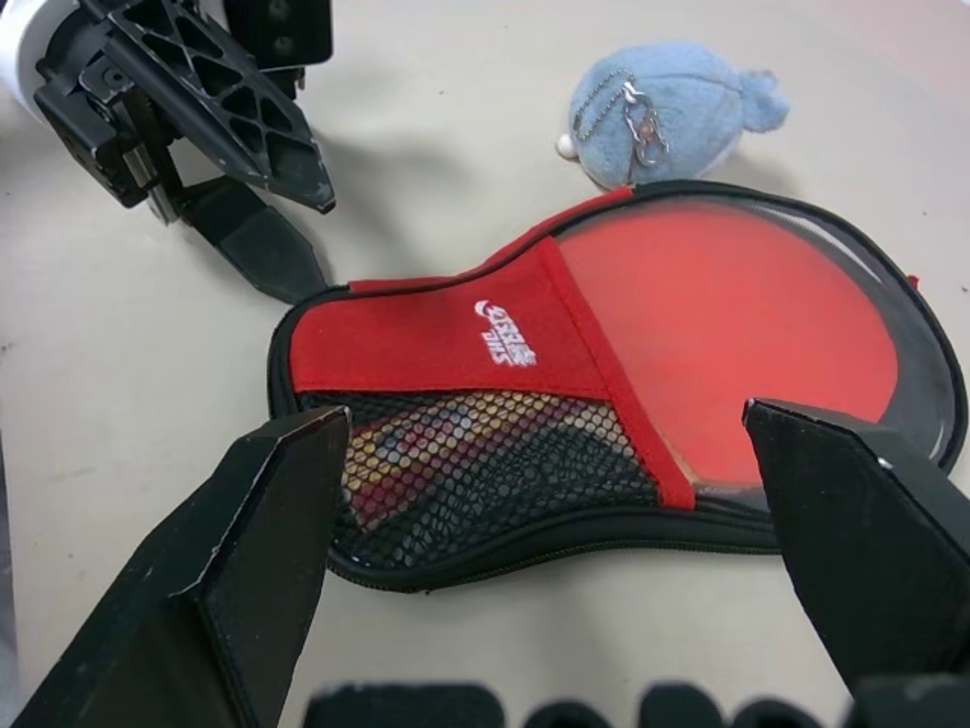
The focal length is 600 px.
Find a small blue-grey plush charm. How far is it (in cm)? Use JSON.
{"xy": [661, 109], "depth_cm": 24.4}
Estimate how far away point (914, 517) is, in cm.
6.4
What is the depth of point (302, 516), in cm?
7.9
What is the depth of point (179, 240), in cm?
25.7
